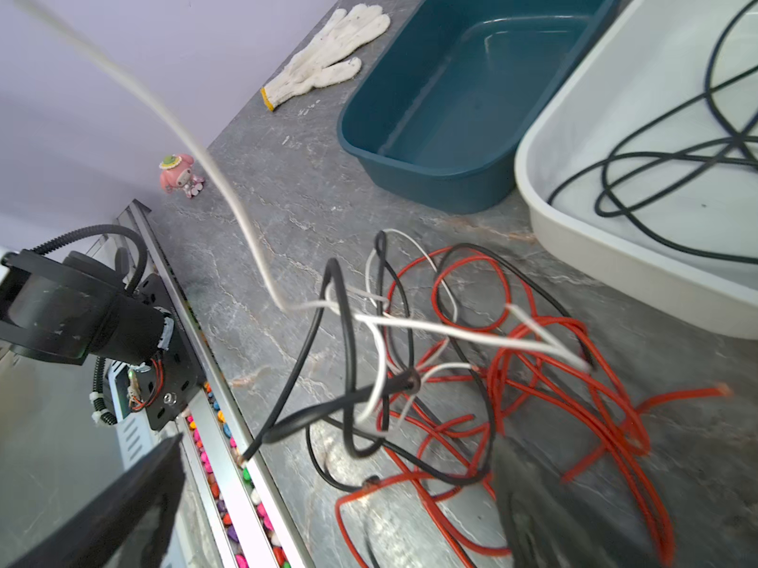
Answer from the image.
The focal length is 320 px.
Pushing the white tray at (639, 74) from its left side in the image, would it travel toward the middle or the edge of the photo?
Options: the edge | the middle
the edge
Would the test x < width / 2 evaluate to true for the white tray at (639, 74)?
Options: yes | no
no
